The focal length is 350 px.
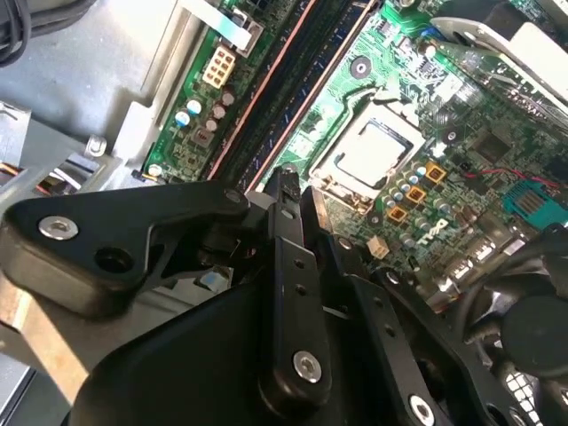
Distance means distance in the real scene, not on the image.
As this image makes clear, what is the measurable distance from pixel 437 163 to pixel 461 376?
0.567ft

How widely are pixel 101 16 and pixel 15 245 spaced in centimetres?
18.0

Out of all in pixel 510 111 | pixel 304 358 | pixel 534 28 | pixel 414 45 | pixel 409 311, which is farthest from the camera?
pixel 510 111

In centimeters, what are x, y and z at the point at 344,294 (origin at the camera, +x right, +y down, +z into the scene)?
(1.7, 2.2, 9.6)

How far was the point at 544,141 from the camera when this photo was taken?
0.744 ft

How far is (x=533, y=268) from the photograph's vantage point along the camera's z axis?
0.200 m

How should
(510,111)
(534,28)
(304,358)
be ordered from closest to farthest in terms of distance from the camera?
(304,358) → (534,28) → (510,111)

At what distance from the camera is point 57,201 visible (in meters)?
0.073

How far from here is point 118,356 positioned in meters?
0.056

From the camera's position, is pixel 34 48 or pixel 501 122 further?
pixel 501 122

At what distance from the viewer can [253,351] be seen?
0.069 m

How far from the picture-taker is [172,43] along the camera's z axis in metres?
0.199

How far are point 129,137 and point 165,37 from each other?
6.3 centimetres

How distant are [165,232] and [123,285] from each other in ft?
0.077

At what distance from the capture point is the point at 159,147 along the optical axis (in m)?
0.217

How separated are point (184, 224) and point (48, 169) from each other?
0.469ft

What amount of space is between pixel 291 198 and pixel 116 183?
153 mm

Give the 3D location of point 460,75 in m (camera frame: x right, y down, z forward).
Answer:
(0.103, -0.079, 0.202)

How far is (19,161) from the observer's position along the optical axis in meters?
0.178

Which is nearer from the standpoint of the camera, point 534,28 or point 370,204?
point 534,28

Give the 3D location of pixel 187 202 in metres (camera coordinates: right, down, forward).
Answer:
(-0.026, -0.003, 0.095)

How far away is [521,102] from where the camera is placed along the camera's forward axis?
0.171 meters

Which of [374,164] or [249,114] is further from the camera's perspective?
[374,164]
